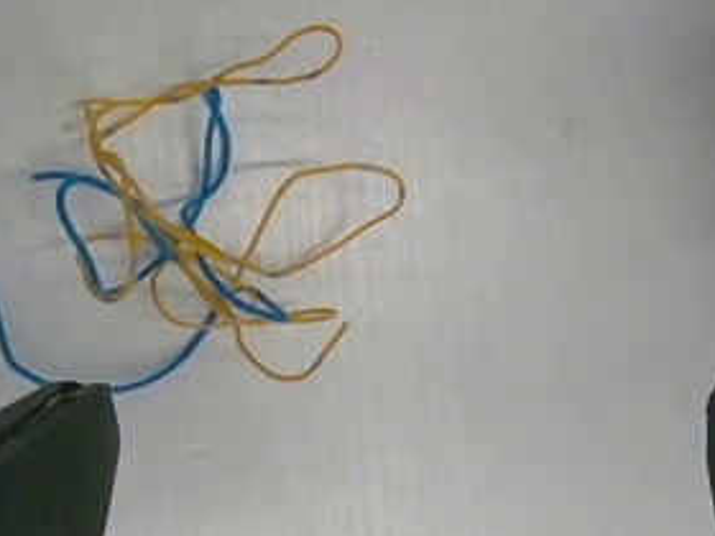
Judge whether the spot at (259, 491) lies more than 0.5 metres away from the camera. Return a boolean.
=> False
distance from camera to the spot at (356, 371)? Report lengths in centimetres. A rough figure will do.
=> 32
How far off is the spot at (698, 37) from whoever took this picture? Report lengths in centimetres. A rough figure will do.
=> 34
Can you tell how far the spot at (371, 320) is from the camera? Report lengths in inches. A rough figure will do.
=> 12
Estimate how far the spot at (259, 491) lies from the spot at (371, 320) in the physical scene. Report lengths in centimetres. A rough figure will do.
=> 6
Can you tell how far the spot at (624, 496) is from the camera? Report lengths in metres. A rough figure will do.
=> 0.35
